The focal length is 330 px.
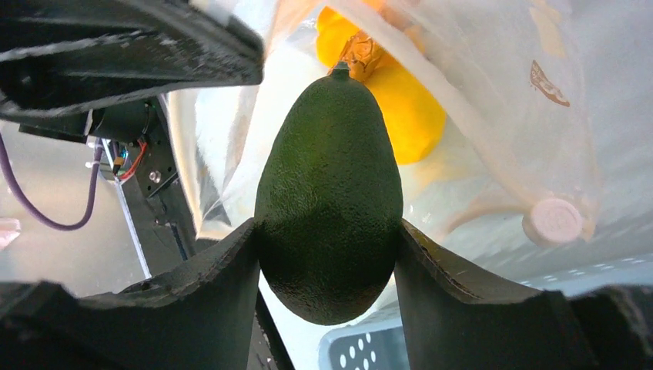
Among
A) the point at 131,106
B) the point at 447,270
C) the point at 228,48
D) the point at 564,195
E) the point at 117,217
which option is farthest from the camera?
the point at 117,217

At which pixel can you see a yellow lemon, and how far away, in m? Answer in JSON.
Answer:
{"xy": [408, 108], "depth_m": 0.212}

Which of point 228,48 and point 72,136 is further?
point 72,136

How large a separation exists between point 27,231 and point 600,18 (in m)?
0.76

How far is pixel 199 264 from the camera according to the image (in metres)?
0.09

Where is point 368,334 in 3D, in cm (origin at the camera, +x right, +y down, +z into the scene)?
(2.8, 10.7, 23.7)

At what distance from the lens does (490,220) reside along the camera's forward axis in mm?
254

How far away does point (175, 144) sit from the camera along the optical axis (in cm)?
39.2

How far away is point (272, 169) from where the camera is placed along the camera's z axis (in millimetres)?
118

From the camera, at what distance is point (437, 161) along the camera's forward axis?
274mm

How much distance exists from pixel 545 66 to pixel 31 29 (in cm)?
29.6

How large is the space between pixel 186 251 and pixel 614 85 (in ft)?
1.36

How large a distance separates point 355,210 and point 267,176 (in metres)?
0.03

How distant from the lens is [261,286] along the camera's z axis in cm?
33.5

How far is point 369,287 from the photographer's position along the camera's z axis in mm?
118

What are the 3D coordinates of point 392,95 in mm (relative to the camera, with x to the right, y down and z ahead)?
(40, -57, 209)

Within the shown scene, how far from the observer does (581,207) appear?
230 millimetres

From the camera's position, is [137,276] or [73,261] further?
[73,261]
